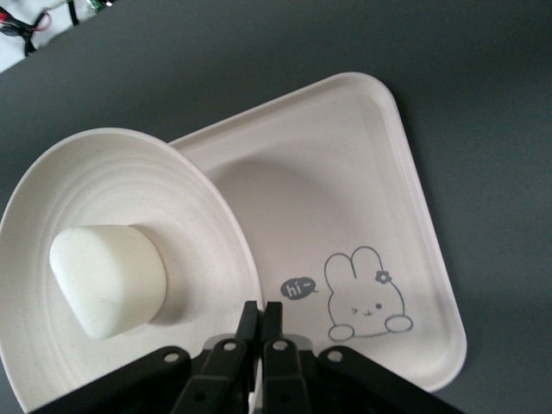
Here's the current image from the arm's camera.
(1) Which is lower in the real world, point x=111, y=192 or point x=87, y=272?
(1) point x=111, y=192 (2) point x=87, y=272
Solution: 1
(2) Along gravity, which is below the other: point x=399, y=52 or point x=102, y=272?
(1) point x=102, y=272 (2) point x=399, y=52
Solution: 2
